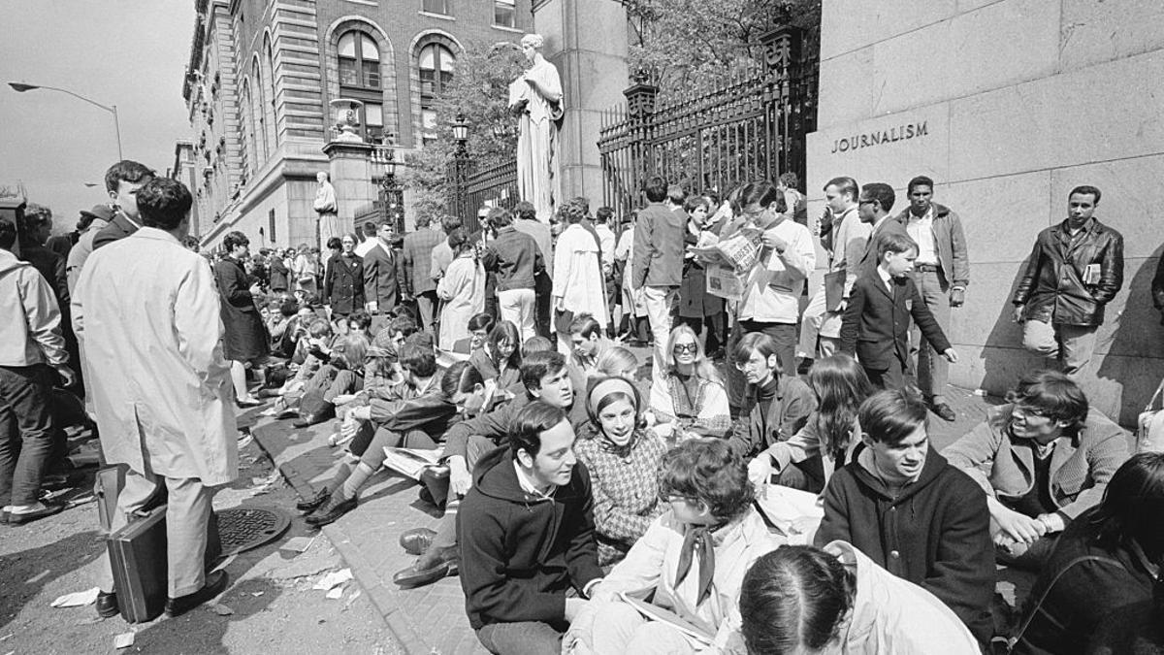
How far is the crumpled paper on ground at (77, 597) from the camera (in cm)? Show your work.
Endpoints: (49, 605), (98, 595)
Physical size ≈ 30.8 cm
Apparent size = √((98 - 49)² + (605 - 595)²) = 50 px
Focal length ≈ 640 px
Distance from the camera = focal length × physical size / apparent size = 640 × 30.8 / 50 = 394.2 cm
